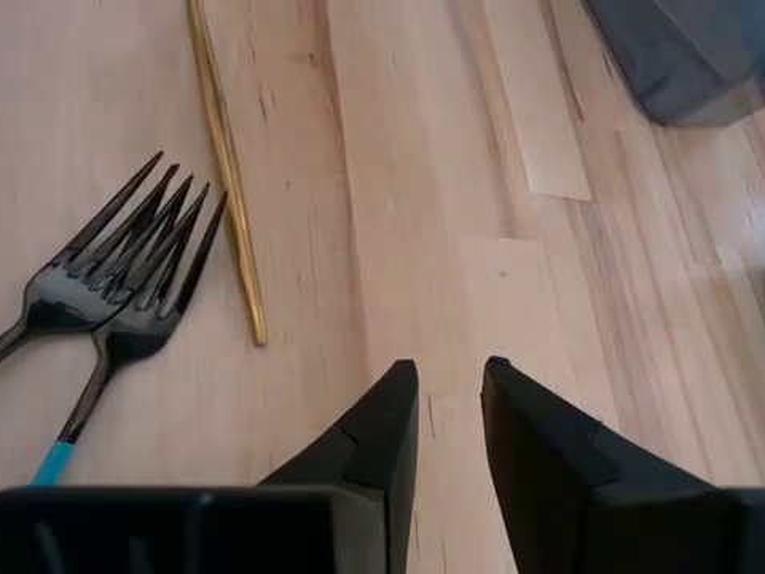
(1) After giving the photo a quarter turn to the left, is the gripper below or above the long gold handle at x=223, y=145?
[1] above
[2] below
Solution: [1] above
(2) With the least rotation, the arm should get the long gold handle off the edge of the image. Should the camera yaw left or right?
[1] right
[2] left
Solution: [1] right
